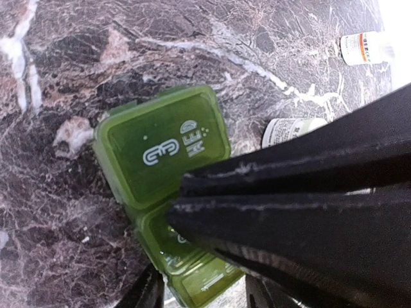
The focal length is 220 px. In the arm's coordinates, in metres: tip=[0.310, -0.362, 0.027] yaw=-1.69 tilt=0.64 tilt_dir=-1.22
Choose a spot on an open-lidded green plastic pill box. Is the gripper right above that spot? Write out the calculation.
Open-lidded green plastic pill box: pixel (160, 151)
Spot straight below the gripper: (205, 271)
Offset right in the picture: about -0.023 m
Offset up in the picture: about 0.060 m
Picture right, in the arm's axes = (cos(yaw), sin(yaw)) = (cos(-1.69), sin(-1.69)) = (-0.119, -0.993)
Picture up, in the arm's axes = (-sin(yaw), cos(yaw)) = (0.993, -0.119)
Move = offset right * picture right + offset up * picture up = -0.023 * (-0.119, -0.993) + 0.060 * (0.993, -0.119) = (0.062, 0.016) m
Target = tip + move = (0.310, -0.362) + (0.062, 0.016) = (0.372, -0.346) m
Length of the move = sqrt(0.062^2 + 0.016^2) = 0.064 m
Lined up (within 0.02 m)? 0.064 >= 0.02, so no
